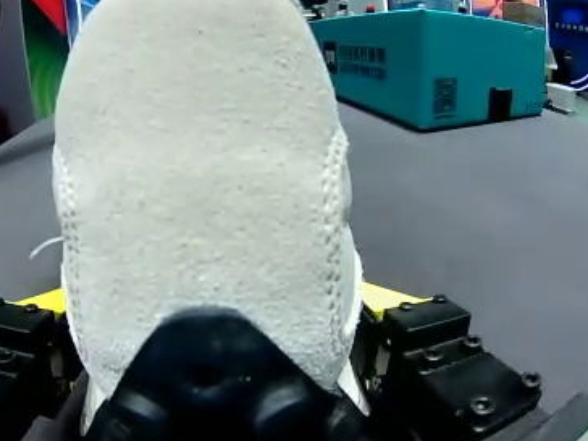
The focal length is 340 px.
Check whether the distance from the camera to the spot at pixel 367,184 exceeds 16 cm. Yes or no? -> yes
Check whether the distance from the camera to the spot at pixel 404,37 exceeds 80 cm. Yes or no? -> no
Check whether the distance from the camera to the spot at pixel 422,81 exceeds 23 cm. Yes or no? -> yes
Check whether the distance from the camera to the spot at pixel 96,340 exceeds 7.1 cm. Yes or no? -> no
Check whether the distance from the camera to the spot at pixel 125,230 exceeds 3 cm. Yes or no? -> yes
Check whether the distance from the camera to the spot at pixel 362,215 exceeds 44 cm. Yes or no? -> no
